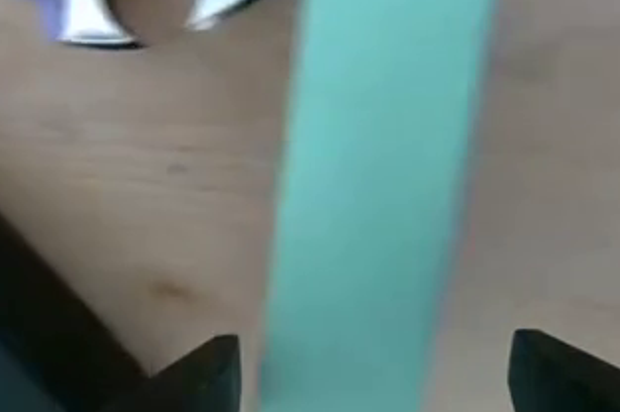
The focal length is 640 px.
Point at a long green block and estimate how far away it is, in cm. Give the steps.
Location: (373, 244)
Endpoints: (275, 235), (451, 262)
Size in pixels = sqrt((451 - 275)^2 + (262 - 235)^2) = 178 px
True size: about 2.9 cm
Distance = focal length * true size / size in pixels = 640 * 2.9 / 178 = 10.4 cm
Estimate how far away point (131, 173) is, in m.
0.153
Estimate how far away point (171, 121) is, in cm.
14.7
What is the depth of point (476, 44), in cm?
9.8
